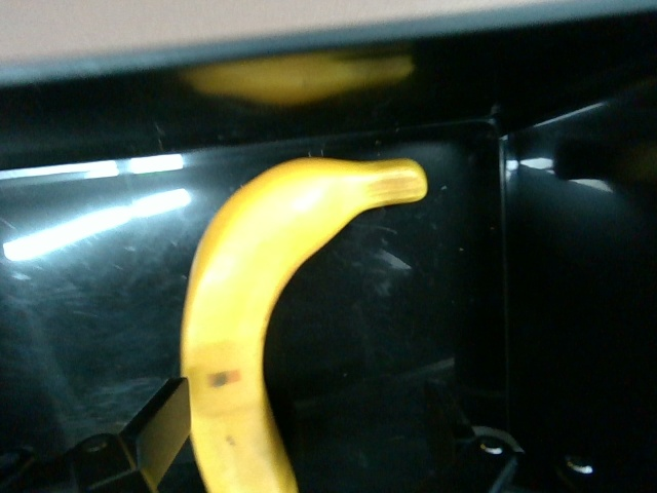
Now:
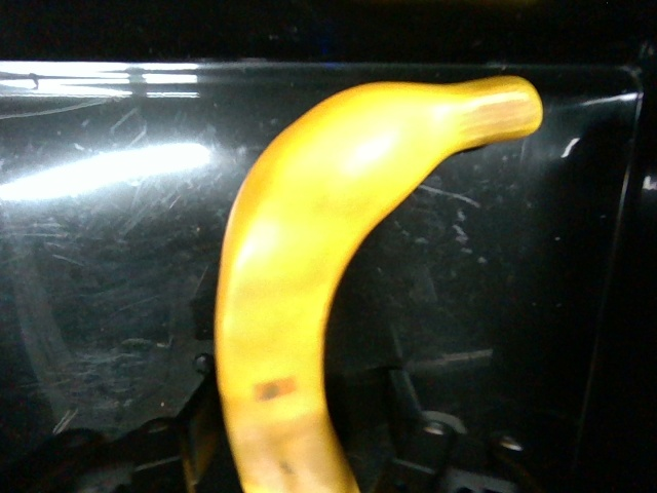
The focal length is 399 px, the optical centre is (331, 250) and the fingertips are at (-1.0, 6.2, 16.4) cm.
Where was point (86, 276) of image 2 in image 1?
[100, 325]
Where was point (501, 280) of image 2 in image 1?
[424, 287]
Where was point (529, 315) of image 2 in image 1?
[450, 311]
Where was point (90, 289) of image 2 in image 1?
[105, 334]
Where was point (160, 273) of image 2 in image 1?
[159, 315]
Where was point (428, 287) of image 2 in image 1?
[368, 299]
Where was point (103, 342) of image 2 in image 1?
[119, 376]
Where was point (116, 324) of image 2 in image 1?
[128, 359]
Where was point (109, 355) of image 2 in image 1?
[124, 386]
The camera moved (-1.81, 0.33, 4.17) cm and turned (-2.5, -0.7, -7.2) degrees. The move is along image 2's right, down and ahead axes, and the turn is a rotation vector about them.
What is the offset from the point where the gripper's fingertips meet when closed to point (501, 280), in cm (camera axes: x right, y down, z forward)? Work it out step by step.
Match in image 1: (424, 287)
Lens distortion: small
With the camera's turn undone = (424, 287) rotated by (2.5, 0.7, 7.2) degrees = (425, 281)
Disparity in x = 425 - 501 = -76 px
Pixels from centre = 425 - 331 = 94 px
Depth = (focal length * move right - pixels from centre * move ahead) / disparity = (399 * (-1.81) - 94 * 4.17) / (-76) = (-722.19 - 391.98) / (-76) = -1114.17 / (-76) = 14.7 cm
Right of the camera = (x - centre x) * depth / focal length = (501 - 331) * 14.7 / 399 = 6.3 cm
Down from the camera = (y - centre y) * depth / focal length = (280 - 250) * 14.7 / 399 = 1.1 cm
From the fingertips = (right, down, depth) - fingertips = (6.3, 1.1, 14.7) - (-1.0, 6.2, 16.4) = (7.3, -5.1, -1.7) cm
Between the fingers? no
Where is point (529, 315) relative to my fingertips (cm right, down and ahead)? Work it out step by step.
Match in image 1: (450, 311)
Lens distortion: small
With the camera's turn undone = (450, 311) rotated by (2.5, 0.7, 7.2) degrees = (447, 308)
Disparity in x = 447 - 529 = -82 px
Pixels from centre = 447 - 331 = 116 px
Depth = (focal length * move right - pixels from centre * move ahead) / disparity = (399 * (-1.81) - 116 * 4.17) / (-82) = (-722.19 - 483.72) / (-82) = -1205.91 / (-82) = 14.7 cm
Right of the camera = (x - centre x) * depth / focal length = (529 - 331) * 14.7 / 399 = 7.3 cm
Down from the camera = (y - centre y) * depth / focal length = (315 - 250) * 14.7 / 399 = 2.4 cm
From the fingertips = (right, down, depth) - fingertips = (7.3, 2.4, 14.7) - (-1.0, 6.2, 16.4) = (8.3, -3.8, -1.7) cm
Between the fingers? no
